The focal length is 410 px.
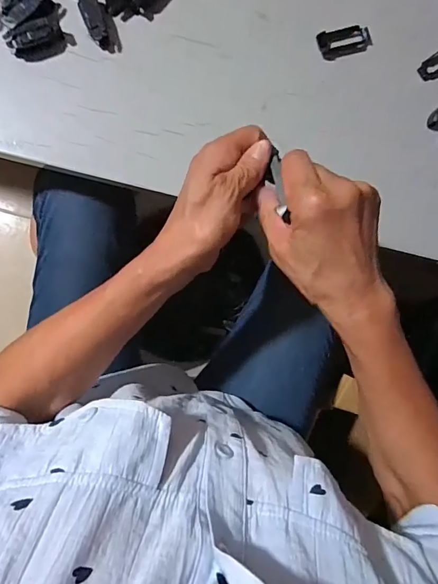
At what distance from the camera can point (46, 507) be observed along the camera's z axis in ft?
0.66

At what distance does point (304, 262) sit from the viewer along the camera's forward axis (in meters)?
0.28

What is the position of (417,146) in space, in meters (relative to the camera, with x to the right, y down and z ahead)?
(0.202, -0.148, 0.418)

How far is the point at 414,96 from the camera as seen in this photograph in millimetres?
417

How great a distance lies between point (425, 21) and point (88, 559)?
0.52 metres

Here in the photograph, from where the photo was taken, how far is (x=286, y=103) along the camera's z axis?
0.39 m

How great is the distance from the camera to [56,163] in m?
0.38

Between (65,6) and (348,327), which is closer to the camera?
(348,327)

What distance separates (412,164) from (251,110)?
0.577 ft

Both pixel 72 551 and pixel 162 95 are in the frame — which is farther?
pixel 162 95

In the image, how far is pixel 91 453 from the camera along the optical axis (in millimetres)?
227

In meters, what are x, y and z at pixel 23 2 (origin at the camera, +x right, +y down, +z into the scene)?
(-0.172, -0.254, 0.359)

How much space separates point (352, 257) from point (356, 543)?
0.17 meters

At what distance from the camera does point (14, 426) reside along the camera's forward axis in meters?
0.26

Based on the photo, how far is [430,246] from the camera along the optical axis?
42.2cm

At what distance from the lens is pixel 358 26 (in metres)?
0.40

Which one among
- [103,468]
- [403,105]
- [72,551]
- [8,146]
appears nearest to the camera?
[72,551]

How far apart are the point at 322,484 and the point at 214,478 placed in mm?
69

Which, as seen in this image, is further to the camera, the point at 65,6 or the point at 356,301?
the point at 65,6

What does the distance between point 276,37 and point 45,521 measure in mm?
426

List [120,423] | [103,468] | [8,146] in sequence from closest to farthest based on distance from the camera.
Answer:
[103,468]
[120,423]
[8,146]

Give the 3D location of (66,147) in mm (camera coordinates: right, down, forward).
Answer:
(-141, -133, 378)

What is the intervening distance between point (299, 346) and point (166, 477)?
0.847 feet
